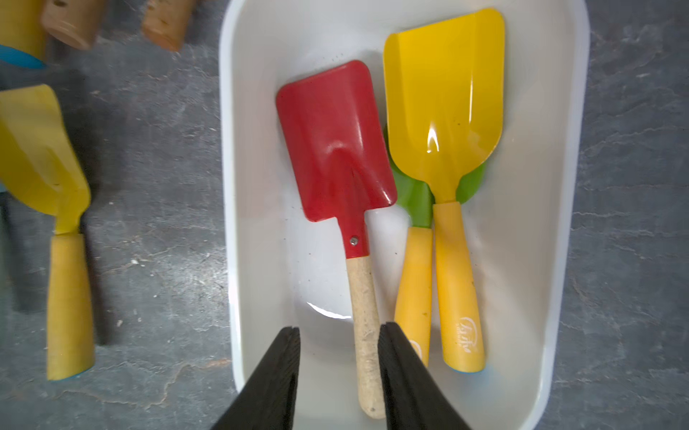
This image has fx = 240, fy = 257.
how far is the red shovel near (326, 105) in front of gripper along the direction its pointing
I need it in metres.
0.10 metres

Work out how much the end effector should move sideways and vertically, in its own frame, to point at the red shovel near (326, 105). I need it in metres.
Left 0.01 metres / up 0.07 metres

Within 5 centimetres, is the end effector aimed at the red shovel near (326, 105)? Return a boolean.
False

